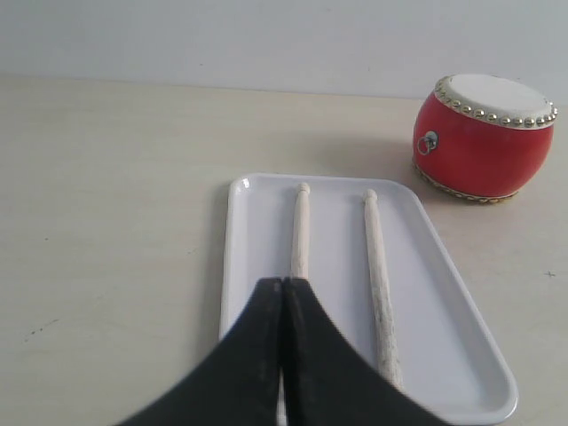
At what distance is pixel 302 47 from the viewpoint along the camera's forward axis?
2.083ft

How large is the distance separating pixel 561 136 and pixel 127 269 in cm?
62.1

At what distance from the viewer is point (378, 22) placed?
625mm

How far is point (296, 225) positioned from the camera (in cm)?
41.4

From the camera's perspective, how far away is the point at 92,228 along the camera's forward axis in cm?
38.5

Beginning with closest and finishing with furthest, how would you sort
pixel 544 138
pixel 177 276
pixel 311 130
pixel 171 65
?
pixel 177 276 → pixel 544 138 → pixel 311 130 → pixel 171 65

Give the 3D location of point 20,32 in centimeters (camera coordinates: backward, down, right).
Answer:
(-58.3, -21.3, -34.6)

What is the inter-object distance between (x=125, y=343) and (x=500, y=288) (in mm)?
304

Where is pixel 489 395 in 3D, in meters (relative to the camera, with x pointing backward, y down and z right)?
(-0.292, 0.134, 0.137)

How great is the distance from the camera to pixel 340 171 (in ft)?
1.648

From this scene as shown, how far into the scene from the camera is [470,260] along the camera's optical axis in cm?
40.1

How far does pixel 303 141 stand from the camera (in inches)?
21.71

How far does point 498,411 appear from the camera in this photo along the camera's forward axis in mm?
282

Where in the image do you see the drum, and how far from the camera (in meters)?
[484,142], 0.429 meters

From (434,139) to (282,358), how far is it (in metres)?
0.401

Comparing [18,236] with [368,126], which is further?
[368,126]

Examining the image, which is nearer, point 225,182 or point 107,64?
point 225,182

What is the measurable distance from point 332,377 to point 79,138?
501 millimetres

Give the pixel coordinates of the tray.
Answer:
(337, 265)
